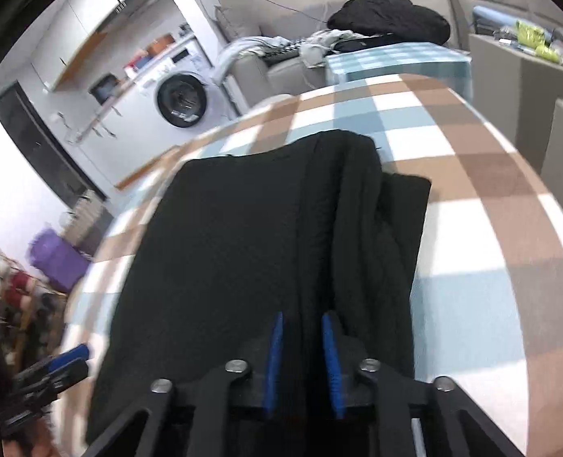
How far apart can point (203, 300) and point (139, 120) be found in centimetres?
237.1

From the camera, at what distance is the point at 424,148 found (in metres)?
0.23

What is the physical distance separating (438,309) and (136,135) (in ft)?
8.49

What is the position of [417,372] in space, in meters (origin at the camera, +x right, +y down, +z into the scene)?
(0.077, 0.081, 0.108)

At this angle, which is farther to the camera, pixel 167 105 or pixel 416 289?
pixel 167 105

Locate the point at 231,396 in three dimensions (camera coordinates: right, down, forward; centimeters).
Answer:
(-1.6, 5.0, 6.1)

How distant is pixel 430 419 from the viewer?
0.155ft

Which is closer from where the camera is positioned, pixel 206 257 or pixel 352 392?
pixel 352 392

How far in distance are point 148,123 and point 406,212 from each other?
2.38 metres

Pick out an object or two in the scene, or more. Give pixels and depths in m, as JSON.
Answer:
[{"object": "black garment", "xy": [249, 238], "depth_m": 0.195}]

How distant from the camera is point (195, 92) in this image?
1.70 metres

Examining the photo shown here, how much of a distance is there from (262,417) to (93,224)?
166.9 cm

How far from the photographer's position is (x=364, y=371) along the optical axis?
6.6 centimetres

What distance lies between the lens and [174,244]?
0.765ft

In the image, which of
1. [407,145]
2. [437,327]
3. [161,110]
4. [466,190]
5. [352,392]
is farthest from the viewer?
[161,110]

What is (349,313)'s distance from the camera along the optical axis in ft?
0.40

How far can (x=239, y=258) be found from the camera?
0.613 ft

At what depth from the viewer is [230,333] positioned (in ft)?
0.50
